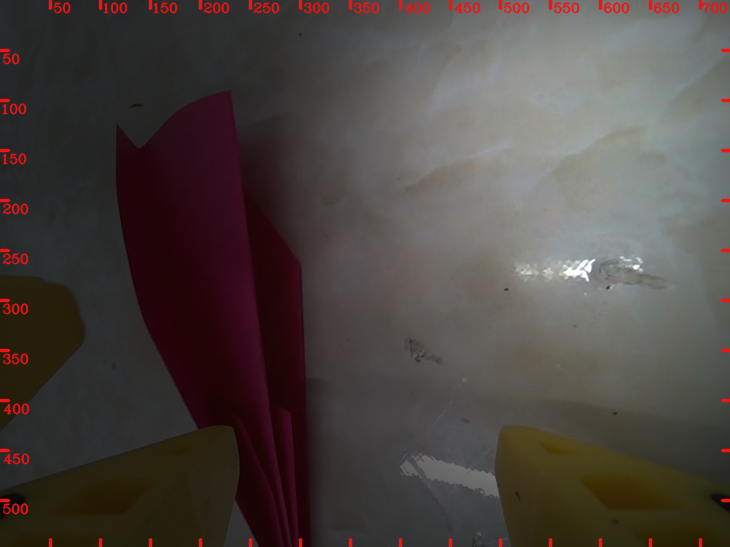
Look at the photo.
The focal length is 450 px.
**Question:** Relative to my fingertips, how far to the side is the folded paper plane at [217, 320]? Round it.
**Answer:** Looks like 2 inches left.

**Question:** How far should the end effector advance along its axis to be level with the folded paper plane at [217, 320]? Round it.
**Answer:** 2 inches ahead.

